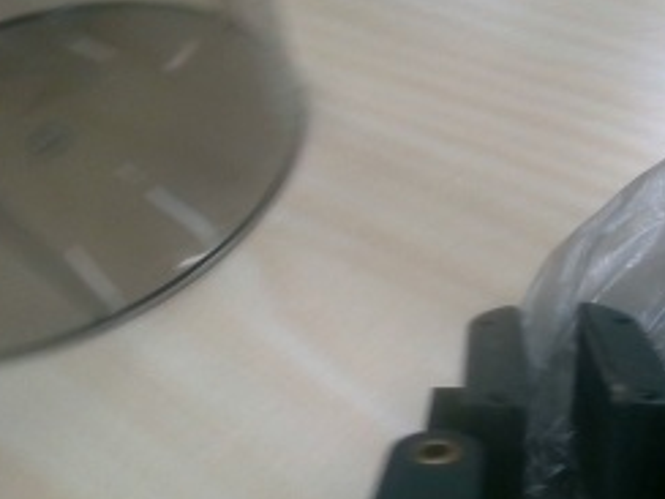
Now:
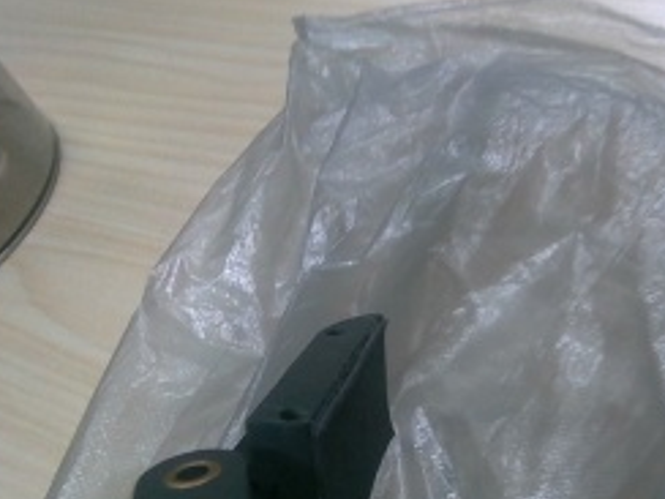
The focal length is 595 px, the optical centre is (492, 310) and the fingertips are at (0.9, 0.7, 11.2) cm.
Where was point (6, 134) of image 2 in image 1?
[242, 61]
